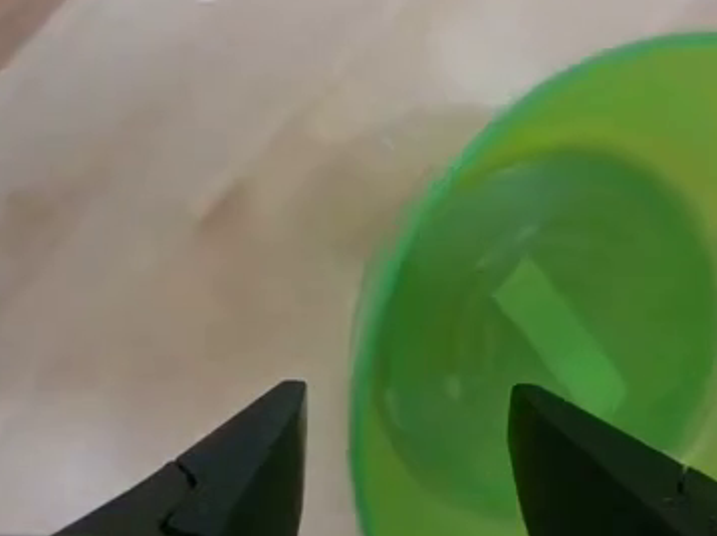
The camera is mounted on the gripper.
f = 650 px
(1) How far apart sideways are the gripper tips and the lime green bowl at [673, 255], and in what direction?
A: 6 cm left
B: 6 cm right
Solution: B: 6 cm right
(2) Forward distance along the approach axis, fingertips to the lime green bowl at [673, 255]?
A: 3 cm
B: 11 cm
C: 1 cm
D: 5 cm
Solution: D: 5 cm
